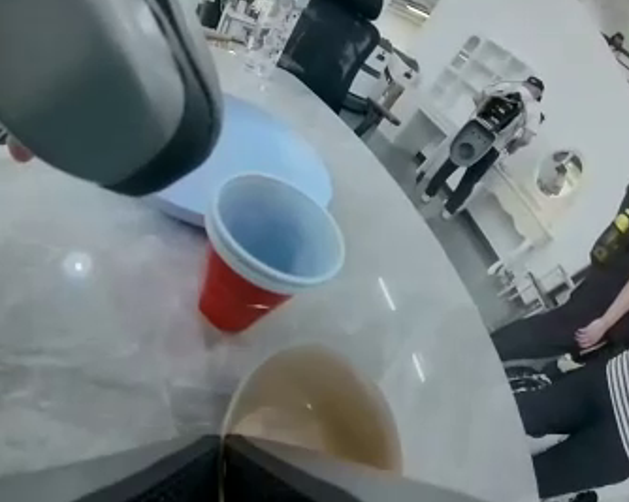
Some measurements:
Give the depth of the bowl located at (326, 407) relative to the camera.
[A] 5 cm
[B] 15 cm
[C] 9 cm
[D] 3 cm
B
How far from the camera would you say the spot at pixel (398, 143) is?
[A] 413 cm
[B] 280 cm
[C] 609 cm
A
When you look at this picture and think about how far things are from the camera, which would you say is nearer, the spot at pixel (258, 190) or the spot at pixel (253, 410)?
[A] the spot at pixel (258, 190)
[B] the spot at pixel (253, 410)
B
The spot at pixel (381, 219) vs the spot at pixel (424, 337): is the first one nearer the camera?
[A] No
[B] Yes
A
